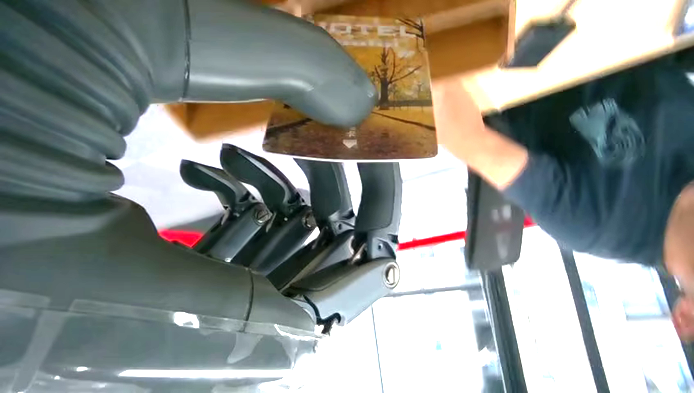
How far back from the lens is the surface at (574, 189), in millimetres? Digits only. 512
